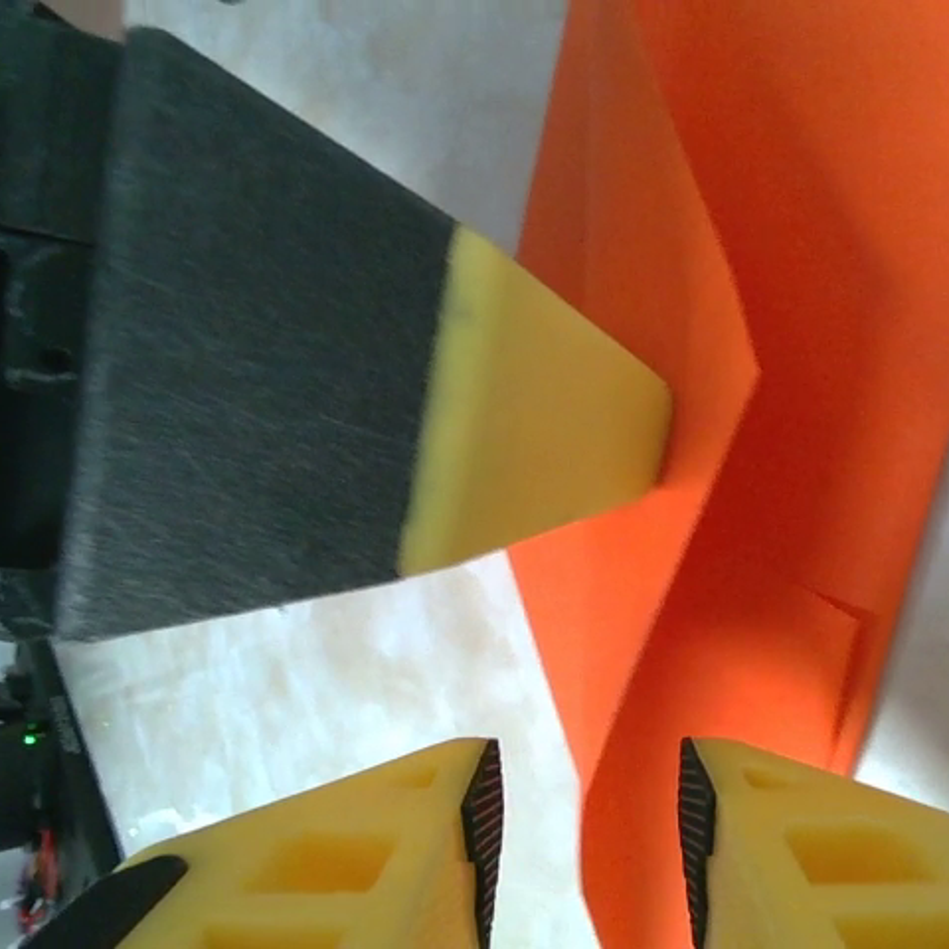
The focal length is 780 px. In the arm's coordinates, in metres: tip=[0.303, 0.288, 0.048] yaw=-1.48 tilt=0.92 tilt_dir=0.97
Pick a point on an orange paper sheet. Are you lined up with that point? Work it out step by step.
Orange paper sheet: pixel (777, 188)
Going straight down, the gripper lands at: (756, 728)
Gap right in the picture: about 0.008 m
Gap up in the picture: about 0.083 m
Picture right, in the arm's axes = (cos(yaw), sin(yaw)) = (cos(-1.48), sin(-1.48)) = (0.091, -0.996)
Picture up, in the arm's axes = (-sin(yaw), cos(yaw)) = (0.996, 0.091)
Move = gap right * picture right + gap up * picture up = 0.008 * (0.091, -0.996) + 0.083 * (0.996, 0.091) = (0.083, 0.000) m
Target = tip + move = (0.303, 0.288) + (0.083, 0.000) = (0.386, 0.288) m
Distance to move = sqrt(0.083^2 + 0.000^2) = 0.083 m
Lined up (within 0.02 m)? 0.083 >= 0.02, so no
